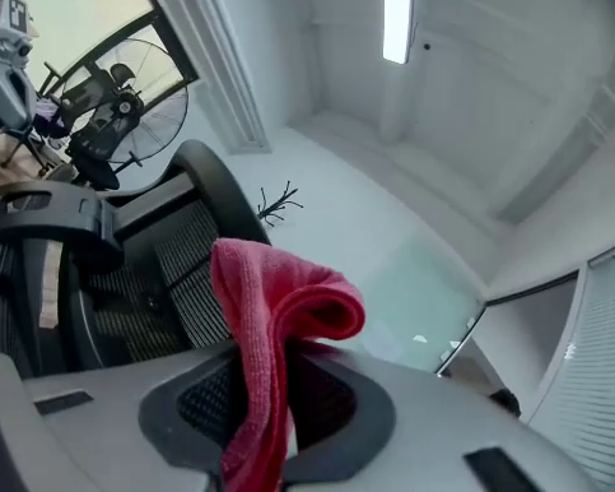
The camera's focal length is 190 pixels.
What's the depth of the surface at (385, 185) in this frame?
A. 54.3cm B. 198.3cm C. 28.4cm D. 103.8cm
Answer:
B. 198.3cm
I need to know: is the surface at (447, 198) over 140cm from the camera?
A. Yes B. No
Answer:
A. Yes
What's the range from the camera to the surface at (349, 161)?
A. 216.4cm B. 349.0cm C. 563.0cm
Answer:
A. 216.4cm
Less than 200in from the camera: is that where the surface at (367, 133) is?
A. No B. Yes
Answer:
B. Yes
